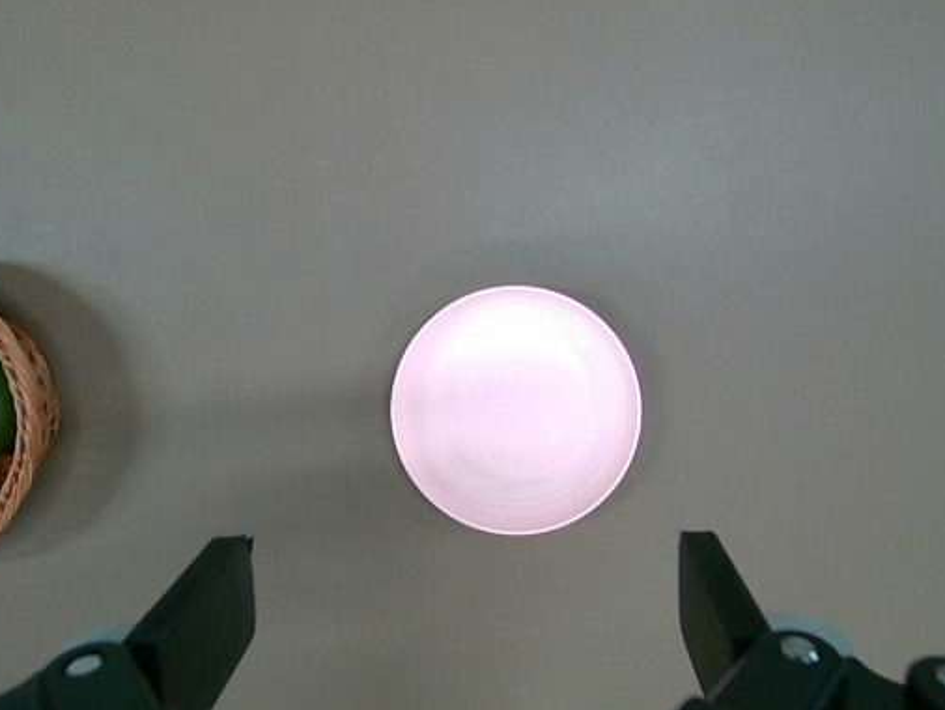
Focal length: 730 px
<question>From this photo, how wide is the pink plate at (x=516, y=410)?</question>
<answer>Something like 20 centimeters.</answer>
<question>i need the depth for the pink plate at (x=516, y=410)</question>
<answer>The depth is 58 centimeters.</answer>
